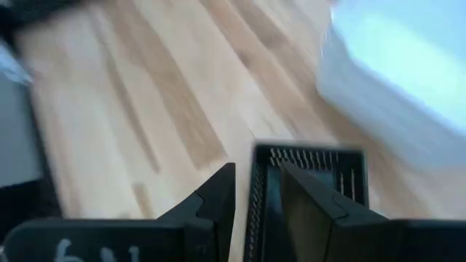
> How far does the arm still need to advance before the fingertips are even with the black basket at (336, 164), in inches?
4.9
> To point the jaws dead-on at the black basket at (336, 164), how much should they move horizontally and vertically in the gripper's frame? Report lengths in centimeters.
right 9.7; down 6.4
